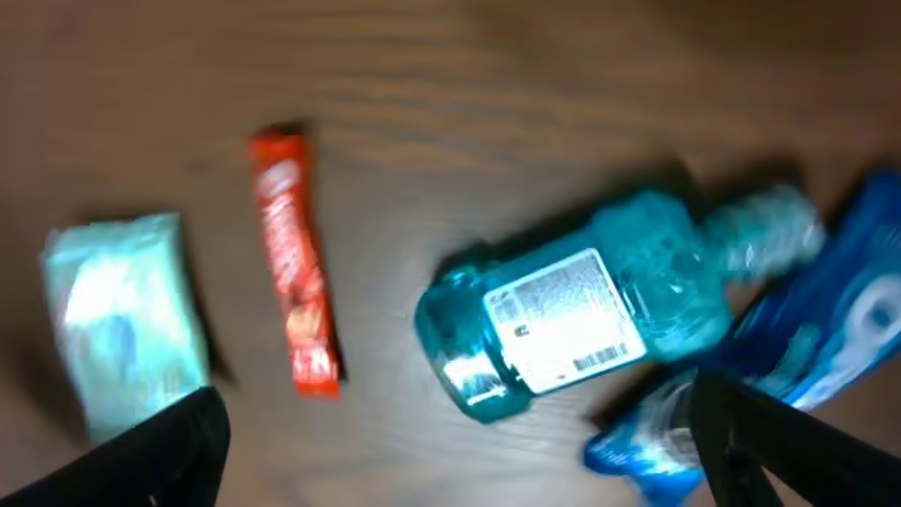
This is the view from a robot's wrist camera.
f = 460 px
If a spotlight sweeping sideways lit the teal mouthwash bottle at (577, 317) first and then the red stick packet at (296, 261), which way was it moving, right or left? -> Left.
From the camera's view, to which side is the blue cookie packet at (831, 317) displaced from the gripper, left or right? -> Right.
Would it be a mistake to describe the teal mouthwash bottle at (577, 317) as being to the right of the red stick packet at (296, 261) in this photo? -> No.
